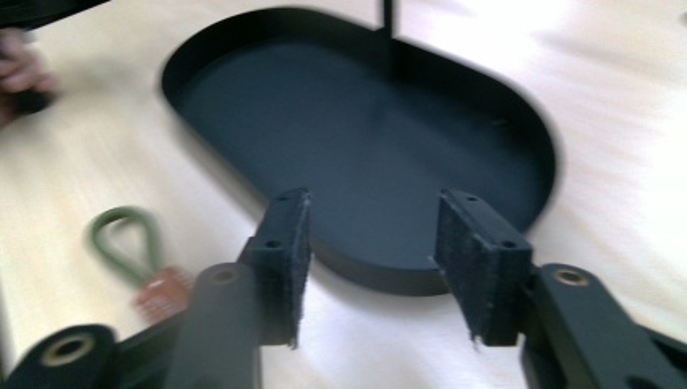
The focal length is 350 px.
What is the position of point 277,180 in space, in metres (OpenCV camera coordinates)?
(-0.041, -0.008, 0.222)

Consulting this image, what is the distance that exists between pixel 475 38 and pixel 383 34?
0.360 ft

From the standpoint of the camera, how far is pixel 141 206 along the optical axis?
223mm

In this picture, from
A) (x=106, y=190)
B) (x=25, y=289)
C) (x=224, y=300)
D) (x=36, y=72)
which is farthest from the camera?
(x=36, y=72)

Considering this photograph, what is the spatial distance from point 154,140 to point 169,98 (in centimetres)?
3.4

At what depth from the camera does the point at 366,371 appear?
150 mm

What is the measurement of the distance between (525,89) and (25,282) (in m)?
0.341

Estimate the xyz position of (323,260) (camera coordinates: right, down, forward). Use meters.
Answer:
(-0.010, 0.033, 0.175)

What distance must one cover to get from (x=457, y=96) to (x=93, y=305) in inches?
9.88

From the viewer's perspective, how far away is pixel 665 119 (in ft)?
0.730

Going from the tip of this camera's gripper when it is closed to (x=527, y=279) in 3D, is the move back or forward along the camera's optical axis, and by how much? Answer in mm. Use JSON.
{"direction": "back", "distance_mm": 40}

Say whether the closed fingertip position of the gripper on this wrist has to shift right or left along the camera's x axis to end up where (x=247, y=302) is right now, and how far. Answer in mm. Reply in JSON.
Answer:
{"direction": "left", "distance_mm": 25}

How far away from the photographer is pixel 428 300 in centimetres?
16.6

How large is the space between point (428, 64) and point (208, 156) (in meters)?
0.166

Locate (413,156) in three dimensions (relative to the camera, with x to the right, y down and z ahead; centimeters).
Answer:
(4.4, -2.4, 22.1)

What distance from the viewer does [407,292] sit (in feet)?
0.535

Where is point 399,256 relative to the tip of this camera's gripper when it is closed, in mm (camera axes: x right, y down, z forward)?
(20, 26, 67)

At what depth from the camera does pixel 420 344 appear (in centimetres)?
15.4

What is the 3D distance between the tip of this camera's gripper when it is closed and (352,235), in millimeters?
80

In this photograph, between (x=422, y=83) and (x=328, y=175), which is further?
(x=422, y=83)

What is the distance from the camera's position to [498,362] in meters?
0.147

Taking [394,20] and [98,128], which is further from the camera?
[98,128]

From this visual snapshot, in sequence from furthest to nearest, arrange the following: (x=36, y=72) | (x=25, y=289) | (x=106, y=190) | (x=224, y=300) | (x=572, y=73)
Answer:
(x=36, y=72), (x=572, y=73), (x=106, y=190), (x=25, y=289), (x=224, y=300)

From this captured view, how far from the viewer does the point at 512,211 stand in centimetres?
18.7

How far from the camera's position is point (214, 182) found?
0.229m

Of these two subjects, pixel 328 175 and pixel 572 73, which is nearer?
pixel 328 175

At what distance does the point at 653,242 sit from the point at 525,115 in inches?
3.52
